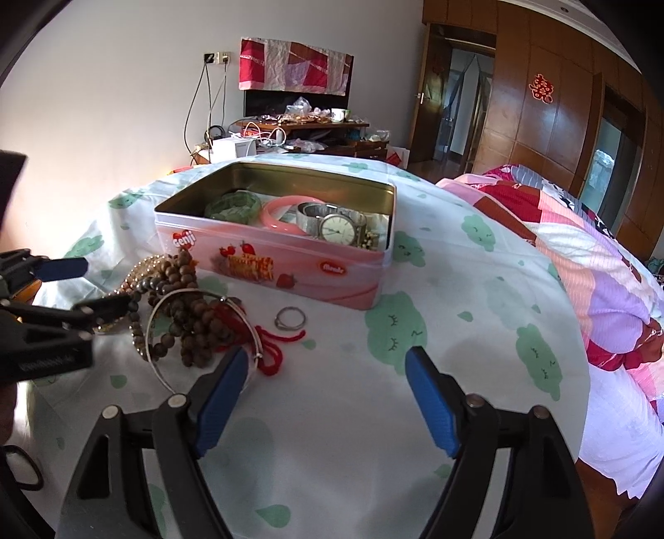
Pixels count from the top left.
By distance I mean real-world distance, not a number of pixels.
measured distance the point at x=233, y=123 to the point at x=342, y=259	1646 millimeters.
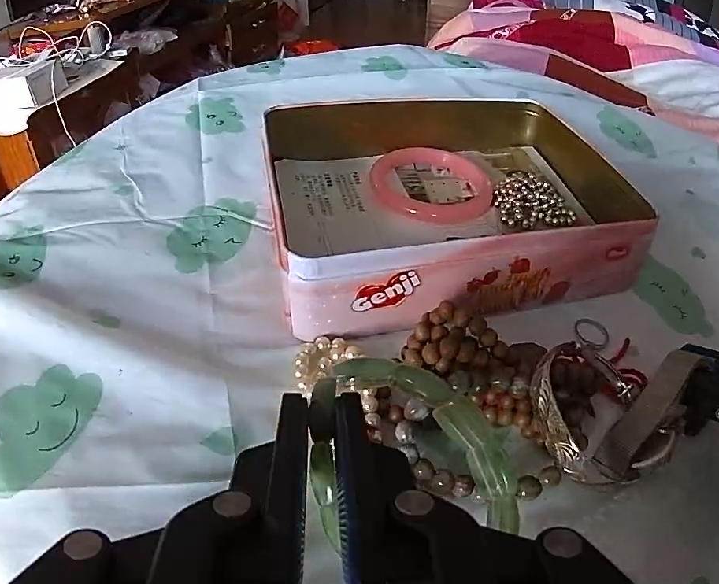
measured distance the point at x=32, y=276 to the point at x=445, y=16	3207 millimeters.
